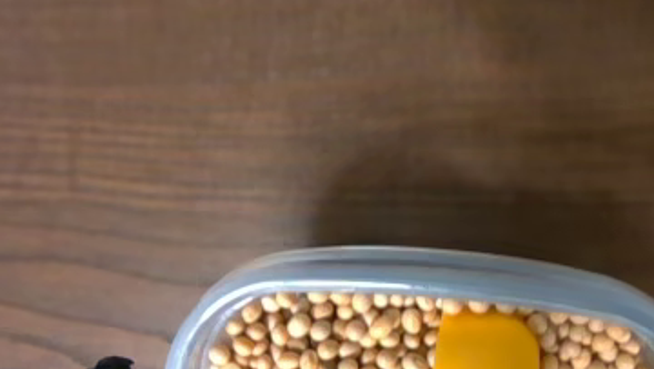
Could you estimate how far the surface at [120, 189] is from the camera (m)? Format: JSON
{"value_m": 0.265}
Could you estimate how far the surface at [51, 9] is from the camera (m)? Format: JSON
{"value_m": 0.268}
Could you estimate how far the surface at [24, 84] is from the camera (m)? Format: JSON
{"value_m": 0.274}
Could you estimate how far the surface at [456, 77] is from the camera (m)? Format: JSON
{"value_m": 0.226}
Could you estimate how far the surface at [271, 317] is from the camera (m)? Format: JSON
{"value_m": 0.187}
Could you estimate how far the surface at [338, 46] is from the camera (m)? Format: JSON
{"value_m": 0.238}
